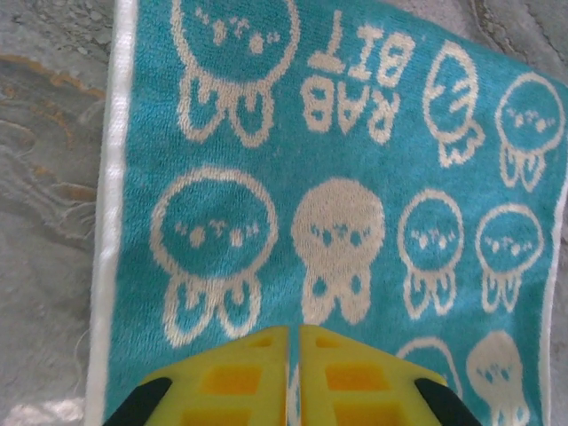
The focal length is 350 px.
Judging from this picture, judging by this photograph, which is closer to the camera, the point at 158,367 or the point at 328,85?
the point at 158,367

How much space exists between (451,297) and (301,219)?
0.340 ft

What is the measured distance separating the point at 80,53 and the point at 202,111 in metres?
0.045

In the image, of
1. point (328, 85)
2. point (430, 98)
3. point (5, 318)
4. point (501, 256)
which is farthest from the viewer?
point (501, 256)

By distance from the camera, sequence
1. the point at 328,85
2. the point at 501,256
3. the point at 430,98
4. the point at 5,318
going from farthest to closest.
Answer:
the point at 501,256
the point at 430,98
the point at 328,85
the point at 5,318

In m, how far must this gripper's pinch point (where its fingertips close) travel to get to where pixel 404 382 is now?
0.037

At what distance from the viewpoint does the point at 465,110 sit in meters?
0.189

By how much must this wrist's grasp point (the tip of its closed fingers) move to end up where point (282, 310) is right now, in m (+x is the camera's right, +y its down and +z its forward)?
(-0.004, 0.006, 0.055)

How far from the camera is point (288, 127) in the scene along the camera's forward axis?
14.7 cm

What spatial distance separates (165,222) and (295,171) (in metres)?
0.057

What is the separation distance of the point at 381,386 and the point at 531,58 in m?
0.257

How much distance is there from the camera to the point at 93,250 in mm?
123

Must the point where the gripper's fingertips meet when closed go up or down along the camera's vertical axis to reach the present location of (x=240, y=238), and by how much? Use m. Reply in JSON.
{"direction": "up", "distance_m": 0.025}

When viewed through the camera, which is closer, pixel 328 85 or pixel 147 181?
pixel 147 181

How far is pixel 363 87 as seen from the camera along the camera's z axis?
16.3cm

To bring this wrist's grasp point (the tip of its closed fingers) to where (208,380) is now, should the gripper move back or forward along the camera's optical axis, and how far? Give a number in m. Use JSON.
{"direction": "back", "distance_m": 0.025}

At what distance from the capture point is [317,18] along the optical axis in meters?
0.151

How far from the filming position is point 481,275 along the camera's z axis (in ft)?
0.666

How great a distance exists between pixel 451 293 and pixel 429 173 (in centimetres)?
6.8

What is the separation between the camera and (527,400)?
21.2cm

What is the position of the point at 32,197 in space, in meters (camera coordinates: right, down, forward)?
(-0.085, -0.005, 0.114)

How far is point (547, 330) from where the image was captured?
0.224 meters

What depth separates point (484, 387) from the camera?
0.200 m

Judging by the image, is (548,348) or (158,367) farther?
(548,348)

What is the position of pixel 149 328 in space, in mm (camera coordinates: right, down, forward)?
(-49, 41, 122)

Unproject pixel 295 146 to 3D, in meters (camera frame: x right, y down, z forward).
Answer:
(0.003, -0.028, 0.149)

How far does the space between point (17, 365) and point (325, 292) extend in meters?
0.116
